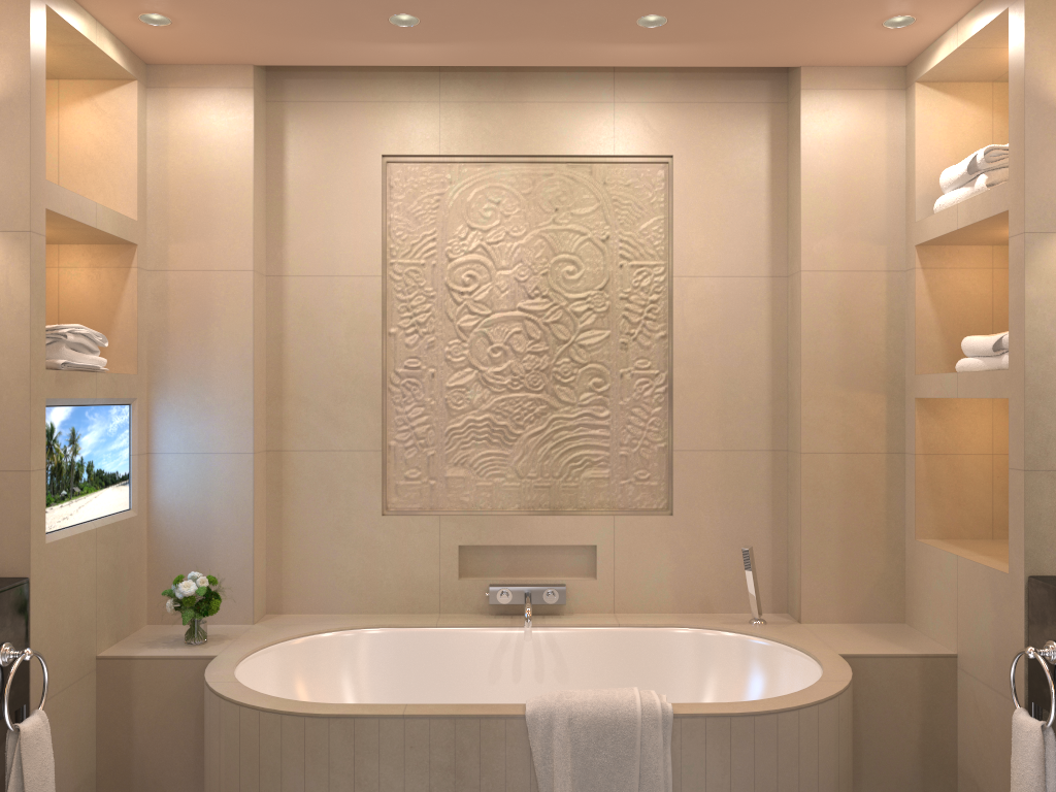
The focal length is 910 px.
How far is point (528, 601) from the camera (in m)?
3.182
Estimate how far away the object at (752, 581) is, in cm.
320.0
